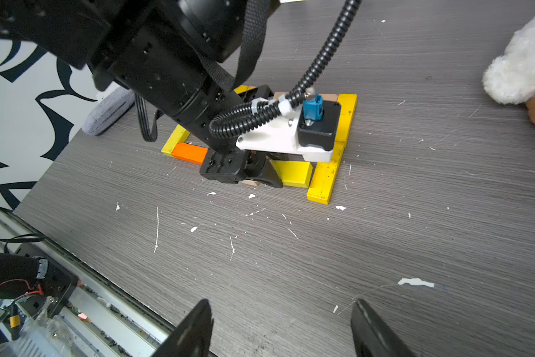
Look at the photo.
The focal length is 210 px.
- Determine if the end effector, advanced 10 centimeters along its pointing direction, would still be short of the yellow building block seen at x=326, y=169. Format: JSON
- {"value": true}
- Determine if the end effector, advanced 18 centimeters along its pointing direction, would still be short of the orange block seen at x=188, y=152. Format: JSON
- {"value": true}
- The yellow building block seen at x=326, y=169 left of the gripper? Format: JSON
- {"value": false}
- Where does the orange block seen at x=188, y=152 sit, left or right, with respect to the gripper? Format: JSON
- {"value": "left"}
